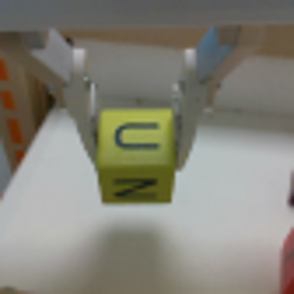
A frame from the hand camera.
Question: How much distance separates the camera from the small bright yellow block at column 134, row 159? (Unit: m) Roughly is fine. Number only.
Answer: 0.19

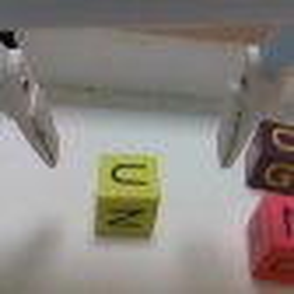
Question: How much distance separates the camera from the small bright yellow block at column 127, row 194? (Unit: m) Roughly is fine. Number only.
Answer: 0.20

